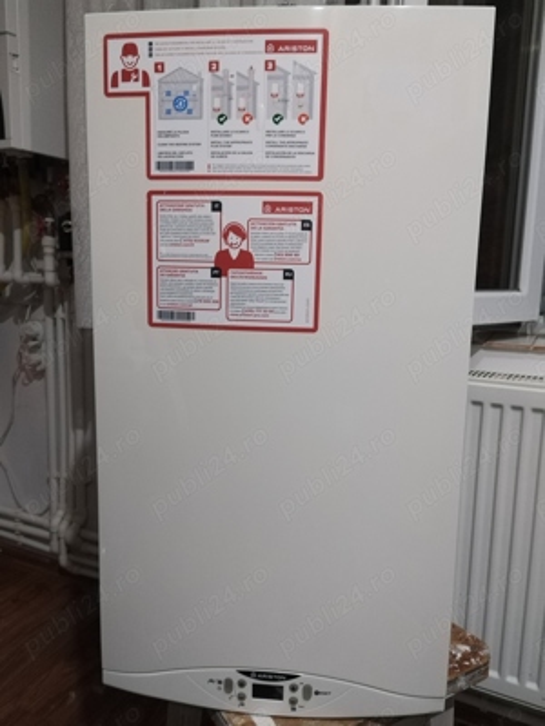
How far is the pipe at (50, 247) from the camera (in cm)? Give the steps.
Edges: (47, 217), (51, 286)
Actual size ≈ 20.5 cm
Size in pixels = √((51 - 47)² + (286 - 217)²) = 69 px
Focal length ≈ 610 px
Distance from the camera = focal length · actual size / size in pixels = 610 · 20.5 / 69 = 181.2 cm
